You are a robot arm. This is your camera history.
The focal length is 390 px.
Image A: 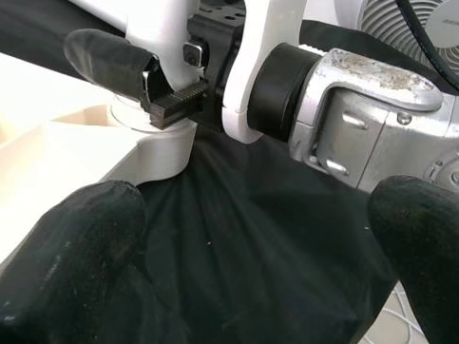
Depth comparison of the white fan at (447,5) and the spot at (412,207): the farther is the white fan at (447,5).
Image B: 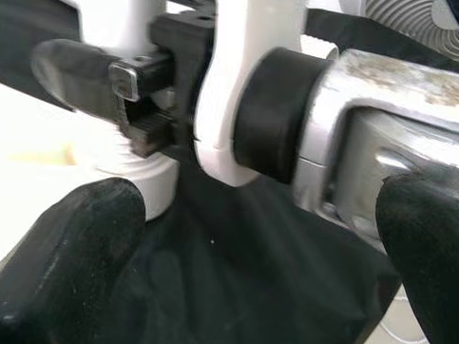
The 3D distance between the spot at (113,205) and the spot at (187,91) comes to 2.1 inches.
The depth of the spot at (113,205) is 3.3 inches.
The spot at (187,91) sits 4.9 inches from the camera.
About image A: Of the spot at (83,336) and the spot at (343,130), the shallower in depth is the spot at (83,336).
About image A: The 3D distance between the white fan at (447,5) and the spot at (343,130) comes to 15.8 inches.
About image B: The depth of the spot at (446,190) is 3.1 inches.
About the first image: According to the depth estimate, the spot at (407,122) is 5.7 inches from the camera.
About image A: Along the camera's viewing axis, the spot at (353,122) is 6.0 inches out.
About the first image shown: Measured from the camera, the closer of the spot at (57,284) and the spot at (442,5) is the spot at (57,284).
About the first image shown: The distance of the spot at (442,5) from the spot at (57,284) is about 20.6 inches.
